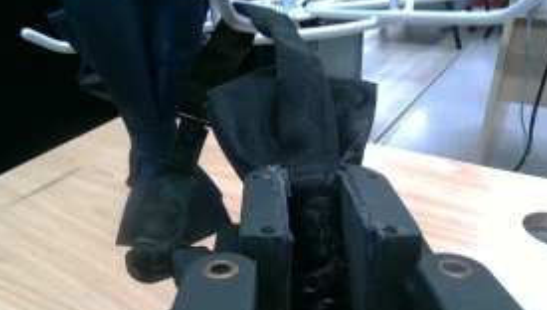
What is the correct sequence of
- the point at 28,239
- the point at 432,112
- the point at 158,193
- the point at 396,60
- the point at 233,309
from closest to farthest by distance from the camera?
the point at 233,309 < the point at 158,193 < the point at 28,239 < the point at 432,112 < the point at 396,60

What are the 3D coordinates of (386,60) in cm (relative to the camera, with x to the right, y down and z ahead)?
(76.6, -63.4, 295.1)

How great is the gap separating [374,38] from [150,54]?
3.504 metres

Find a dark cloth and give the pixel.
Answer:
(140, 62)

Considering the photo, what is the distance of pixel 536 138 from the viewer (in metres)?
1.905

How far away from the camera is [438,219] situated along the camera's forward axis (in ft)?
1.245

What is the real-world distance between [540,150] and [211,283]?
2.080 m

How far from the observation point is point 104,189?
1.497 ft

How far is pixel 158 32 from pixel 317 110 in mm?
70

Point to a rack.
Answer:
(374, 8)

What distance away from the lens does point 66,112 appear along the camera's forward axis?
4.113 feet

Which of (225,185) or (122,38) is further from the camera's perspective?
(225,185)

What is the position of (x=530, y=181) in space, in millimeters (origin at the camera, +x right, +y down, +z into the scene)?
(255, 27, 424)

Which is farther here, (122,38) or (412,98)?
(412,98)

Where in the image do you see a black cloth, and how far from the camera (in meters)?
(295, 122), 0.114 meters

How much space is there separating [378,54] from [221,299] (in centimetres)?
319.6

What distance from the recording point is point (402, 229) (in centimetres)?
7.4

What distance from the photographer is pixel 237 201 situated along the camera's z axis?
0.422 metres

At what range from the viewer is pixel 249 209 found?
0.272 ft

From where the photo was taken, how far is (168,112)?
16.4cm
